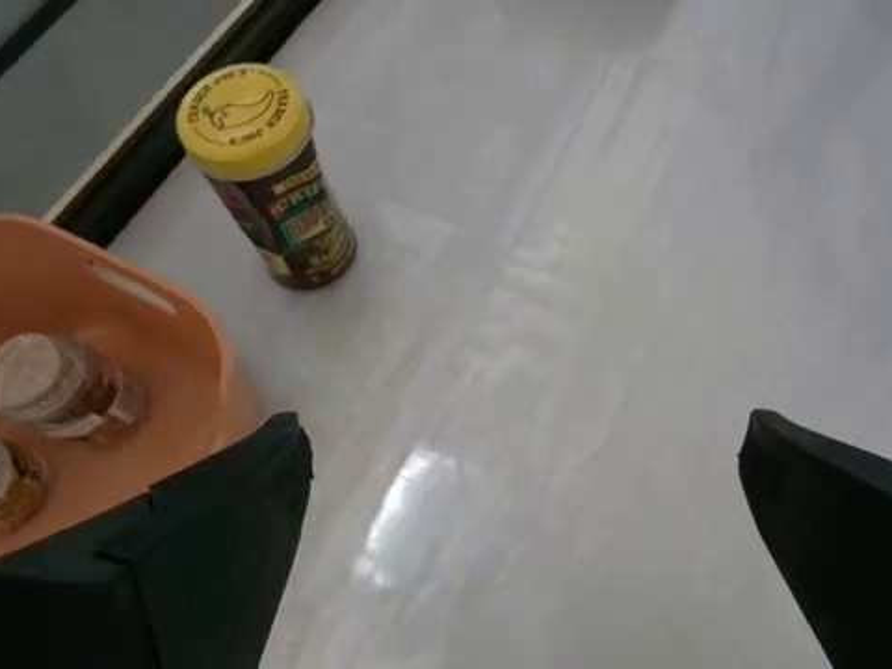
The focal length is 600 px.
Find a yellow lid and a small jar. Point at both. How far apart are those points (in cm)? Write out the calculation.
Yellow lid: pixel (244, 118), depth ≈ 22.5 cm
Small jar: pixel (58, 389), depth ≈ 24.1 cm
Difference across the image ≈ 13.2 cm
Depth difference = 24.1 - 22.5 = 1.6 cm
Total distance = √(difference across the image² + depth difference²) = √(13.2² + 1.6²) = 13.3 cm
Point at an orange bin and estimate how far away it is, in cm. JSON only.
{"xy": [0, 277], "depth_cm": 25.9}
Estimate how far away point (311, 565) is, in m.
0.27
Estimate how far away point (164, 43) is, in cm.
150.0
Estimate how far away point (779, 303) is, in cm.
31.3
